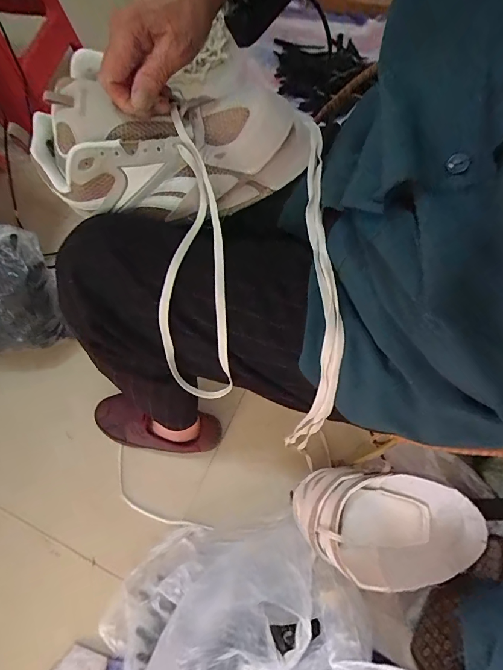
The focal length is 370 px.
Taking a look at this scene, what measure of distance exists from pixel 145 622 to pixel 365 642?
332mm

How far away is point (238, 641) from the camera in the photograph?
0.460 meters

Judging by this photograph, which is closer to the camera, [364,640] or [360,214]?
[360,214]

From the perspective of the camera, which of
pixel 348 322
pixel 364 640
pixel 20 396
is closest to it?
pixel 348 322

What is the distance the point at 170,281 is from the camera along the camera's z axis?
0.331 m

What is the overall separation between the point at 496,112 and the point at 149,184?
28.4 cm

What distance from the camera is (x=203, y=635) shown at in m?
0.468

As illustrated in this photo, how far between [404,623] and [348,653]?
12.9cm

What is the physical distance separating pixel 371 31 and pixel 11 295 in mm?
1252

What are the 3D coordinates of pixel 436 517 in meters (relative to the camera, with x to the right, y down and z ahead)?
(0.297, 0.294, 0.592)

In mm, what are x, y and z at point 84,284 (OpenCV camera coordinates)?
(-173, -52, 381)

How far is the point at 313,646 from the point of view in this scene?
1.777 feet

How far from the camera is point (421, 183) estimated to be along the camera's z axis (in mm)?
240

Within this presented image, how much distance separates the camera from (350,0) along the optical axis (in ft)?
3.831

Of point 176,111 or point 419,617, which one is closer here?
point 176,111

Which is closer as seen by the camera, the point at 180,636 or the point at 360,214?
the point at 360,214

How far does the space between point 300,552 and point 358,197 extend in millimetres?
538

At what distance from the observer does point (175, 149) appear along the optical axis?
1.133 feet

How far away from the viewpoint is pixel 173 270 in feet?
1.093

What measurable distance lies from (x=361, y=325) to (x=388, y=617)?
1.865 feet

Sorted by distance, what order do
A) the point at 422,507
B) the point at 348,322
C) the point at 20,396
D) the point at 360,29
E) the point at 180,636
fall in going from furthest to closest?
1. the point at 360,29
2. the point at 20,396
3. the point at 422,507
4. the point at 180,636
5. the point at 348,322

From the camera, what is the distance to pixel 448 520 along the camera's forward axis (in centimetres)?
59.4

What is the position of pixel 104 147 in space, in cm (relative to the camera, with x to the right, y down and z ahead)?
(-13.1, -16.7, 32.9)
